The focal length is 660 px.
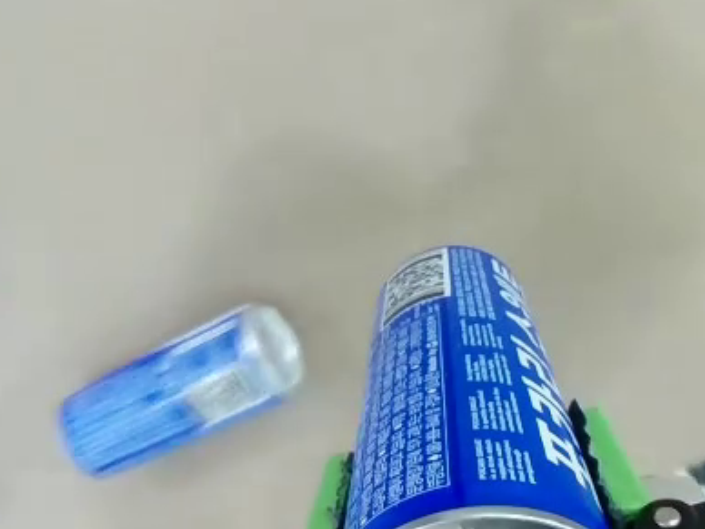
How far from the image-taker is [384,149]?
12.48 inches

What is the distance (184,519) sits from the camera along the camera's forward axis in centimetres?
40.6

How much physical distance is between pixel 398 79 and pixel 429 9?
36mm

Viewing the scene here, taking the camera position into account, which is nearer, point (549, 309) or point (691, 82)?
point (691, 82)

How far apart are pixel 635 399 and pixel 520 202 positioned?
13.5cm

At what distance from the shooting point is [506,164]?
0.313m

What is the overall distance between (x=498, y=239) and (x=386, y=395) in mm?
202

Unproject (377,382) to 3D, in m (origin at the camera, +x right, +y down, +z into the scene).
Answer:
(0.005, 0.027, 0.148)

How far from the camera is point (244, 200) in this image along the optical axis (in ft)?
1.090

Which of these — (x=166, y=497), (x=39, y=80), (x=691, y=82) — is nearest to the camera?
(x=691, y=82)

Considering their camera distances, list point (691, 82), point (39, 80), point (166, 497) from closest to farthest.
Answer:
1. point (691, 82)
2. point (39, 80)
3. point (166, 497)

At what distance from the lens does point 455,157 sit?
0.314m

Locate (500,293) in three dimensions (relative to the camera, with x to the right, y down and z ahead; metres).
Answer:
(0.039, 0.008, 0.171)

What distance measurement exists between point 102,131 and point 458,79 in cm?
18.4

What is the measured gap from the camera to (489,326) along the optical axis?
153mm

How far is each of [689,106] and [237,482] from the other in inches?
13.25

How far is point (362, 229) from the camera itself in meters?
0.331

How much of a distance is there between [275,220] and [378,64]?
9.4cm

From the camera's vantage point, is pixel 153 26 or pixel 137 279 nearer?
pixel 153 26

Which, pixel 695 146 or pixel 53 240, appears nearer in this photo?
pixel 695 146

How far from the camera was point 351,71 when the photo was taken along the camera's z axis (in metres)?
0.305

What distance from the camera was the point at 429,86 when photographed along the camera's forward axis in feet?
0.997

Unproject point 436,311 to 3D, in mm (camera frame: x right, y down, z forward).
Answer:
(21, 12, 162)
